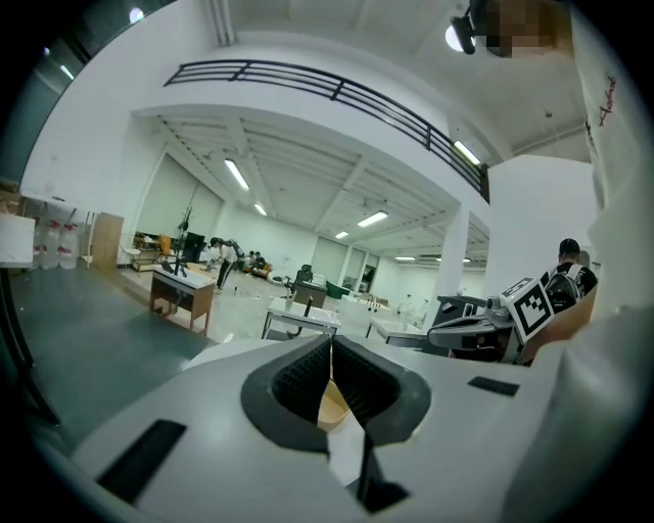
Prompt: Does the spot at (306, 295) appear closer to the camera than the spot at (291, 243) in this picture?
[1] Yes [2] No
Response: 1

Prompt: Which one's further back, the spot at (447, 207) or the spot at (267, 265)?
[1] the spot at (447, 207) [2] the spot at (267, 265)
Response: 2

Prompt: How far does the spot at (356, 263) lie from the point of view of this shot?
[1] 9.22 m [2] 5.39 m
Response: 2

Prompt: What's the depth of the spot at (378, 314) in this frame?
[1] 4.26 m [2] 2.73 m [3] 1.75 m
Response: 1

